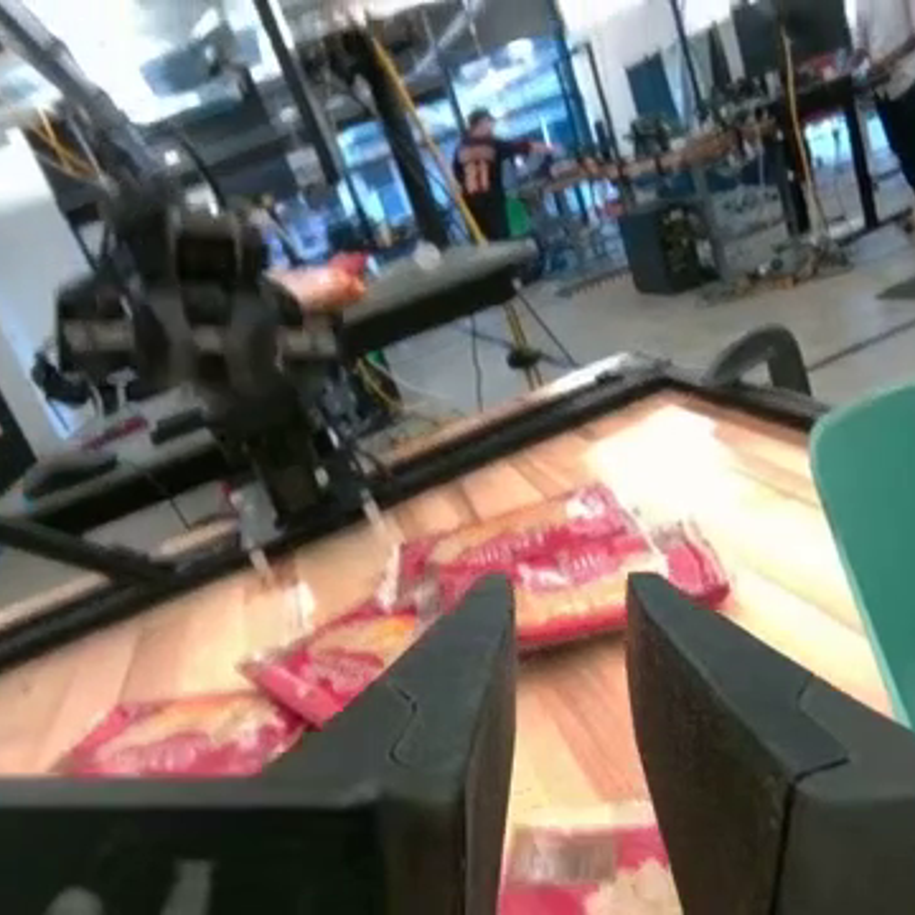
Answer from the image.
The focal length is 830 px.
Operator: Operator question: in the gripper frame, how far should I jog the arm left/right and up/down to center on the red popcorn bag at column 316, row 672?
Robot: left by 11.9 cm, down by 22.9 cm
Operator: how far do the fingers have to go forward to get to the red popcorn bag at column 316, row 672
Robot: 31.1 cm
